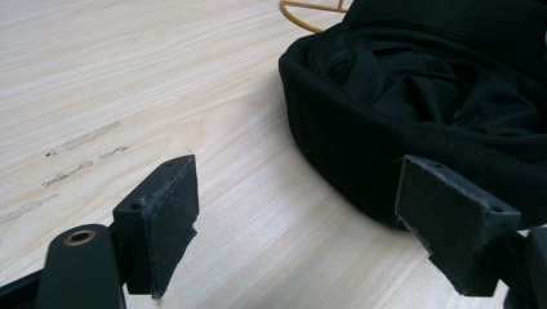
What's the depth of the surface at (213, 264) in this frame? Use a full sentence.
The surface at (213, 264) appears at a camera distance of 6.0 inches.
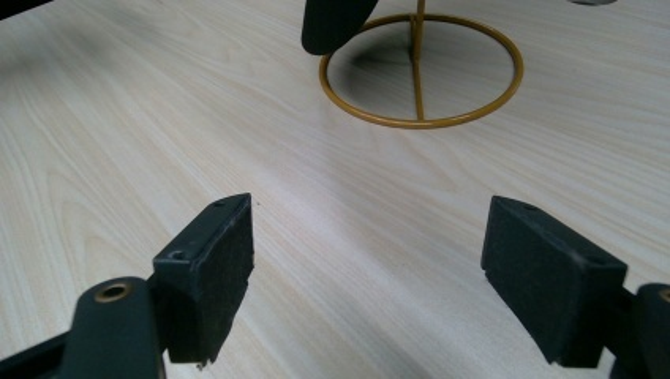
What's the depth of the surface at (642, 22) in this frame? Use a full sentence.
The surface at (642, 22) appears at a camera distance of 11.0 inches.
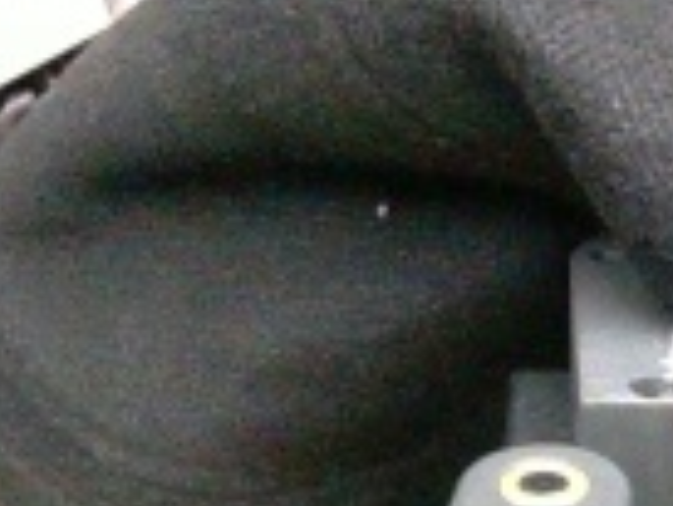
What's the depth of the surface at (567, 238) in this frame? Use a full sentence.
The surface at (567, 238) appears at a camera distance of 4.2 inches.
